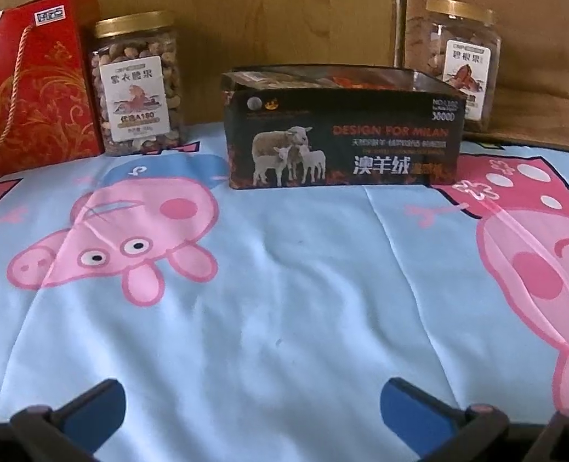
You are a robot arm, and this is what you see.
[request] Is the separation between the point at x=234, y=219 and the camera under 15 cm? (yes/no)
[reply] no
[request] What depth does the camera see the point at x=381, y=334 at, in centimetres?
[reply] 21.1 cm
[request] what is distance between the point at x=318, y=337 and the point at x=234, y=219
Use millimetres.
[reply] 125 mm
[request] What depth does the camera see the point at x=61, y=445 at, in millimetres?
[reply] 66 mm
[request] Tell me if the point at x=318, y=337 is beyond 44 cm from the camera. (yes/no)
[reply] no
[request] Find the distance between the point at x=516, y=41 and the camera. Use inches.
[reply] 20.1 in
